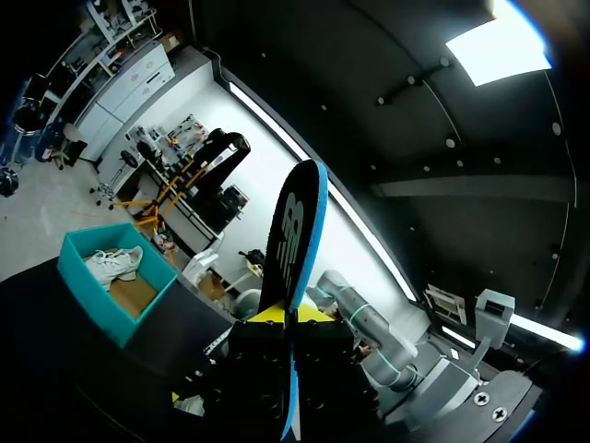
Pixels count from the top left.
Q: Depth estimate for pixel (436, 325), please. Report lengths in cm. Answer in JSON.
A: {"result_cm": 357.2}
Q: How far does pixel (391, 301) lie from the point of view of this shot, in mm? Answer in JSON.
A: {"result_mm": 4056}
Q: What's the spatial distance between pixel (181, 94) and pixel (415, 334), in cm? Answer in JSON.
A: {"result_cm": 756.4}
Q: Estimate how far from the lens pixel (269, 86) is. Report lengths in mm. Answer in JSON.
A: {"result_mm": 2624}
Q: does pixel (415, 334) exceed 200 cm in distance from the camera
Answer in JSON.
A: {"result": true}
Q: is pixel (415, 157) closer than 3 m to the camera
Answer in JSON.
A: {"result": true}
